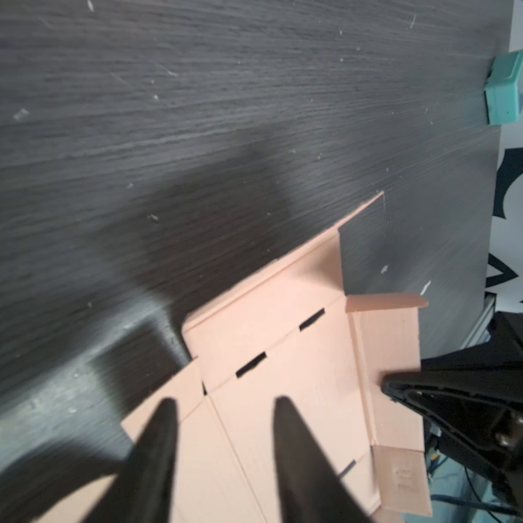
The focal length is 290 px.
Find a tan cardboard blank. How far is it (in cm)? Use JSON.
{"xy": [399, 463], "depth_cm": 22.5}
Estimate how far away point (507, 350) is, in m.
0.181
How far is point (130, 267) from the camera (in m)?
0.119
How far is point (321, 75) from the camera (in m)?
0.175
